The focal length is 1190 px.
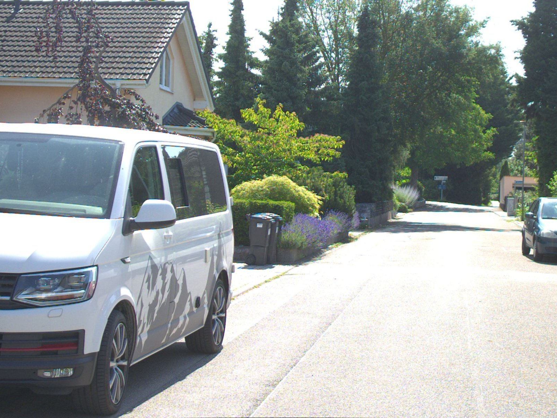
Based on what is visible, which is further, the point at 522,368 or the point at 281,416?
the point at 522,368

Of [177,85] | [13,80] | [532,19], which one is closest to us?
[13,80]

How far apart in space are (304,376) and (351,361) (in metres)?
1.00

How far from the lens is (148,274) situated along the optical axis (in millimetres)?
8157

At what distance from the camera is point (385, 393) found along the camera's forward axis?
8.48m

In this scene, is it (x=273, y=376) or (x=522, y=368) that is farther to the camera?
(x=522, y=368)

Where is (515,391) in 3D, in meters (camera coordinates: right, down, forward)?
(1.73, 1.33, 8.74)

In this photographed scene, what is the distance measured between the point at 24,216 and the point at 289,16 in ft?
128

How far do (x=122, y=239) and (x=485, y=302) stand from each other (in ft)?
28.8

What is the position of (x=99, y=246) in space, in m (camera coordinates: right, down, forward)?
(-1.10, 0.23, 7.35)

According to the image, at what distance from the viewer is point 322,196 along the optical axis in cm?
2835

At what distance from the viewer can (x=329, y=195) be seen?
32866mm

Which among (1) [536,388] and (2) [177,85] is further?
(2) [177,85]

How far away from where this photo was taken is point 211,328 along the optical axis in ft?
34.1

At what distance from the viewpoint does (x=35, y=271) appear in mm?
7086

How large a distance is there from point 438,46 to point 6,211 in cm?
4388

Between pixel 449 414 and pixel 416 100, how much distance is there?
144 ft

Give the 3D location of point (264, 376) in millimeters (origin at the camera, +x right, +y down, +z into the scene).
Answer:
(-106, 1277, 9182)

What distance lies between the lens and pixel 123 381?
25.3ft

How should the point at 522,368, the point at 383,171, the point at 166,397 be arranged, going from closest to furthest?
the point at 166,397, the point at 522,368, the point at 383,171

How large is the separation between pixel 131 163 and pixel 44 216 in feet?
2.84

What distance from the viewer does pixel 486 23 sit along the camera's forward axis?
5459 centimetres

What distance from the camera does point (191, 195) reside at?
31.3 ft
